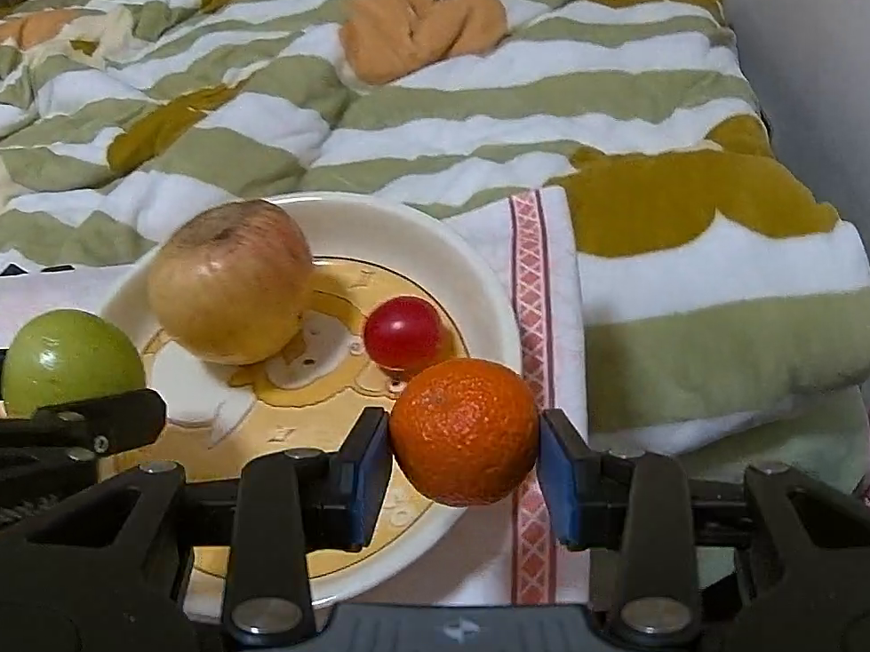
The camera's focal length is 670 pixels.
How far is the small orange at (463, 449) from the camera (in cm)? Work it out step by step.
True span ≈ 3.1 cm
Endpoints: (463, 358), (463, 505)
Span in the image = 505 − 358 = 147 px
Depth = focal length × true span ÷ span in the image = 670 × 3.1 ÷ 147 = 14.1 cm
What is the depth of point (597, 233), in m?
0.469
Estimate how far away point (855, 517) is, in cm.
7.2
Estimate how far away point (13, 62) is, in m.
0.912
